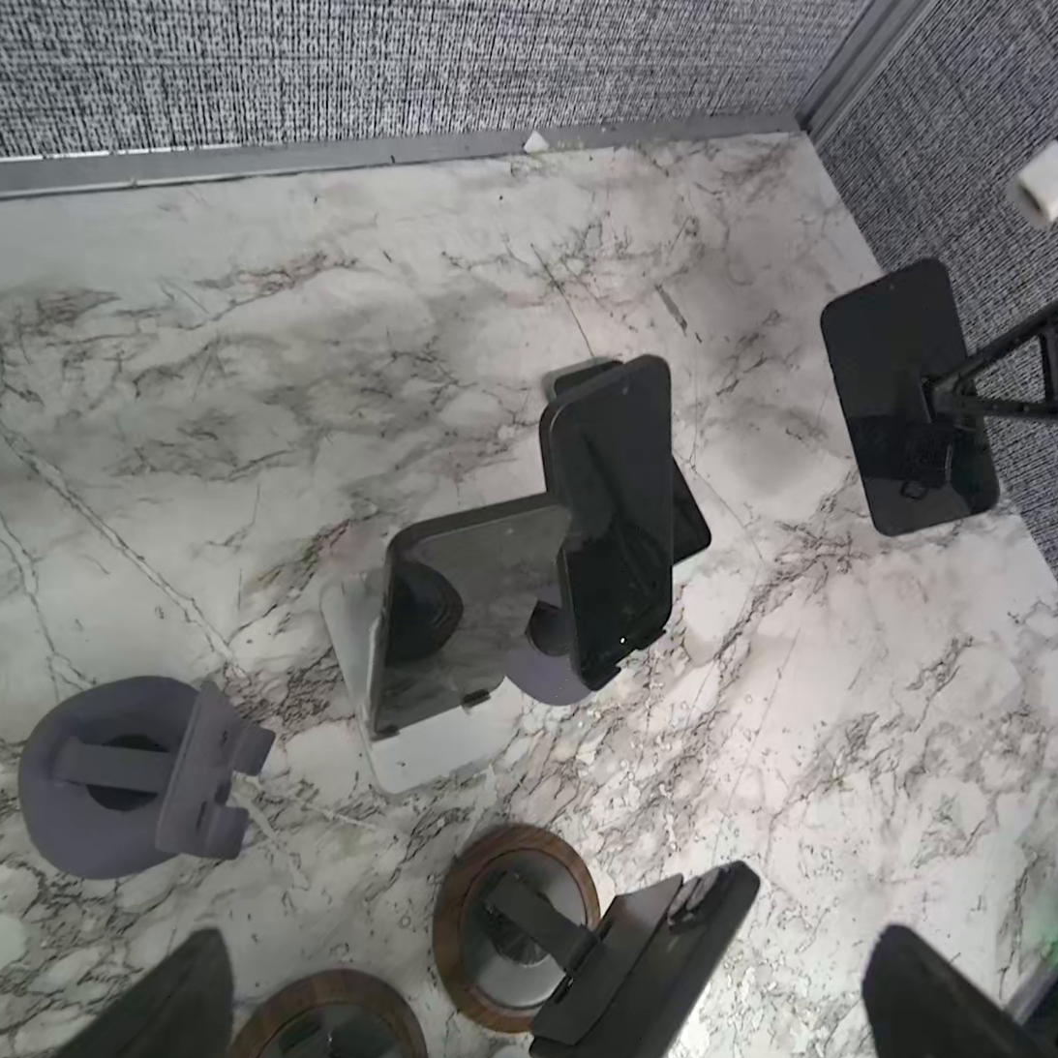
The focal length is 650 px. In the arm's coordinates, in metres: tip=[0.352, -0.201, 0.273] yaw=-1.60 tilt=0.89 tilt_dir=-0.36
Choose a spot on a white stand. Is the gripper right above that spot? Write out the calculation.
White stand: pixel (394, 766)
Spot straight below the gripper: (337, 890)
Error right in the image ~ 0.022 m
Error up in the image ~ 0.057 m
Image right, in the arm's axes = (cos(yaw), sin(yaw)) = (cos(-1.60), sin(-1.60)) = (-0.029, -1.000)
Image up, in the arm's axes = (-sin(yaw), cos(yaw)) = (1.000, -0.029)
Move = error right * image right + error up * image up = 0.022 * (-0.029, -1.000) + 0.057 * (1.000, -0.029) = (0.056, -0.024) m
Goal = tip + move = (0.352, -0.201) + (0.056, -0.024) = (0.408, -0.225) m
Length of the move = sqrt(0.056**2 + (-0.024)**2) = 0.061 m
Lined up (within 0.02 m)? 0.061 >= 0.02, so no
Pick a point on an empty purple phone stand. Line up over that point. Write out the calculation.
Empty purple phone stand: pixel (142, 785)
Spot straight below the gripper: (337, 890)
Error right in the image ~ -0.089 m
Error up in the image ~ 0.042 m
Image right, in the arm's axes = (cos(yaw), sin(yaw)) = (cos(-1.60), sin(-1.60)) = (-0.029, -1.000)
Image up, in the arm's axes = (-sin(yaw), cos(yaw)) = (1.000, -0.029)
Move = error right * image right + error up * image up = -0.089 * (-0.029, -1.000) + 0.042 * (1.000, -0.029) = (0.045, 0.088) m
Goal = tip + move = (0.352, -0.201) + (0.045, 0.088) = (0.397, -0.113) m
Length of the move = sqrt(0.045**2 + 0.088**2) = 0.099 m
Lined up already (within 0.02 m)? 0.099 >= 0.02, so no
